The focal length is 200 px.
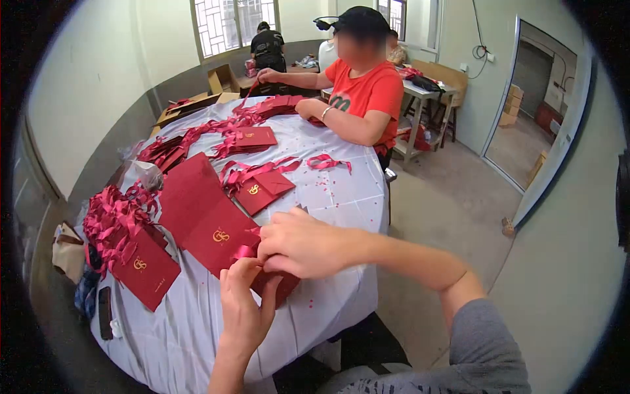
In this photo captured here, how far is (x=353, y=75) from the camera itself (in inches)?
28.13

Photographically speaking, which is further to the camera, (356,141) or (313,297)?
(356,141)

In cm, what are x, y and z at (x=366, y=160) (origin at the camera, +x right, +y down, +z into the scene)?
(12.7, -11.8, 59.4)

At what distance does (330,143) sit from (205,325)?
24.39 inches

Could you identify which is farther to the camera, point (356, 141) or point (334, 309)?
point (356, 141)

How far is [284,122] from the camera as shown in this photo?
783 mm

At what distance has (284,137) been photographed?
693 mm

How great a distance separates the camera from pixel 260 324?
0.196m

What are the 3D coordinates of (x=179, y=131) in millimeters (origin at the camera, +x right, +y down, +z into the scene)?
(-801, -379, 863)

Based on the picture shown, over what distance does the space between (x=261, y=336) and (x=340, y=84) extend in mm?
914

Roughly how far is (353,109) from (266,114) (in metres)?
0.382

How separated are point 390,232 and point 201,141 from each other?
117.2cm

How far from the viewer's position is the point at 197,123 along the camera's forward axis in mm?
910

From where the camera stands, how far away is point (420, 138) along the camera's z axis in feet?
6.732

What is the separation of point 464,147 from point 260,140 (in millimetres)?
2886

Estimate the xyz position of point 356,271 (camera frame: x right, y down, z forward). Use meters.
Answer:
(0.061, 0.134, 0.361)

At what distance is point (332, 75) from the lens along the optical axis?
2.761 feet

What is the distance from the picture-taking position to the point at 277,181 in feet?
1.720

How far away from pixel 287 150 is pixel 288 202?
226 millimetres

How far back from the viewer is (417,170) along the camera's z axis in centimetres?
177.7
